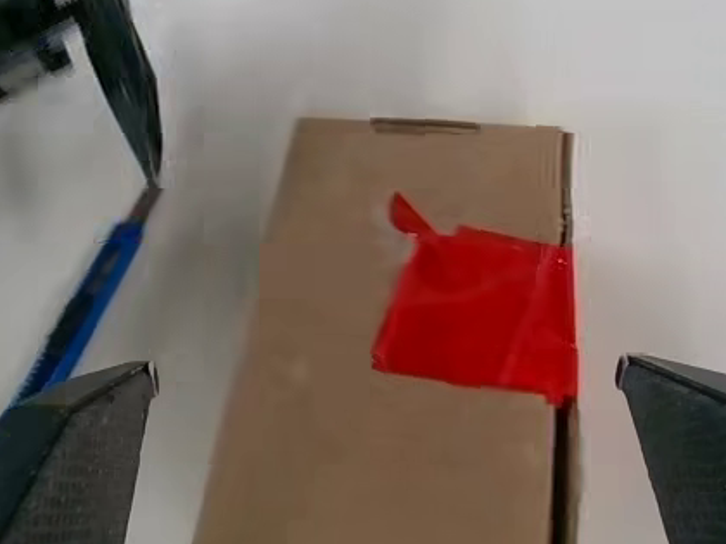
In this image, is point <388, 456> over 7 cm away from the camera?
Yes
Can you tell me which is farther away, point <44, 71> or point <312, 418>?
Point <44, 71>
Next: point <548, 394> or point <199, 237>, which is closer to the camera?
Point <548, 394>
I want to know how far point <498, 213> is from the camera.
21.1 cm
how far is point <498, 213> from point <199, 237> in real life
13.9 cm
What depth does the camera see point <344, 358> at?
19.0 cm
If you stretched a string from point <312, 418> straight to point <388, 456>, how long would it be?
2.3 cm
